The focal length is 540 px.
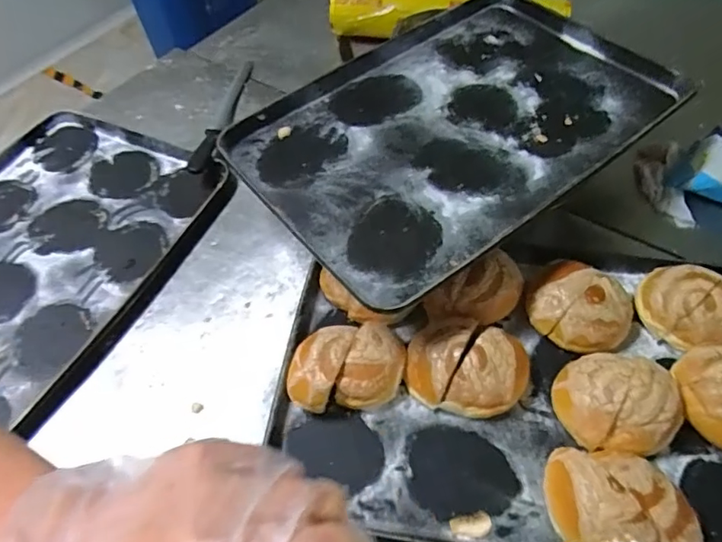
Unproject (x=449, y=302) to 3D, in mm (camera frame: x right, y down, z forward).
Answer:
(116, 41, 703)

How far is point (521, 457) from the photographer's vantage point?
2.049 ft

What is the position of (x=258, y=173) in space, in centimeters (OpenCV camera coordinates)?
(-14.4, -13.8, 75.7)

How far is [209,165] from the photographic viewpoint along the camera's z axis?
909mm

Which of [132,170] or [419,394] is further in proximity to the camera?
[132,170]

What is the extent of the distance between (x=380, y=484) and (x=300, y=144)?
1.572 ft

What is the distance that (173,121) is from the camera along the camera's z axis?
1.027 metres

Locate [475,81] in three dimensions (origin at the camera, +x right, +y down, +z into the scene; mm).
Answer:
(183, -303, 862)

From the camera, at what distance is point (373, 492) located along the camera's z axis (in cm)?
61.4

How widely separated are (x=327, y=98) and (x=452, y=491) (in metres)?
0.586

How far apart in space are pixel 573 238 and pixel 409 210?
0.276 metres

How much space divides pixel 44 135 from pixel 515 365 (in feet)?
3.026

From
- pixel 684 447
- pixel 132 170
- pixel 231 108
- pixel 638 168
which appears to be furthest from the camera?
pixel 231 108

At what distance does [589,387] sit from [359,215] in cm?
34.5

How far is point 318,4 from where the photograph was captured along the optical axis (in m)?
1.126

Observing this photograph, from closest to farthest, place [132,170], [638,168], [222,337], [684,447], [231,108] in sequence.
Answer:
[684,447]
[222,337]
[638,168]
[132,170]
[231,108]

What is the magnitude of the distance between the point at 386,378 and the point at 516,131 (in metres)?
0.408

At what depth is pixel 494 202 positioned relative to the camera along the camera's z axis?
712 millimetres

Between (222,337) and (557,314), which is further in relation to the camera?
(222,337)

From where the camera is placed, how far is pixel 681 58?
1.336m

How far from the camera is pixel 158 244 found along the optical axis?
2.707ft

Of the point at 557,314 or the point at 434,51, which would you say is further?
the point at 434,51

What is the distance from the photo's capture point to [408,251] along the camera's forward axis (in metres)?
0.671
